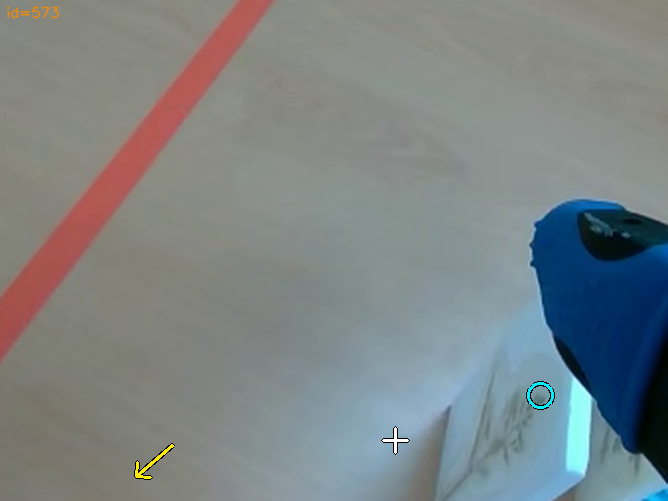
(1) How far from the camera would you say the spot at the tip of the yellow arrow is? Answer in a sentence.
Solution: It's roughly 321 mm from the lens.
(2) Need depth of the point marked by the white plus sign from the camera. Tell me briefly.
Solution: 345 mm, roughly.
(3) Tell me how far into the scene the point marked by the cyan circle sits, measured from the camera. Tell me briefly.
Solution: Around 232 mm.
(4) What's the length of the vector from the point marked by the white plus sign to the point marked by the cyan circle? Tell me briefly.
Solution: Roughly 125 mm.
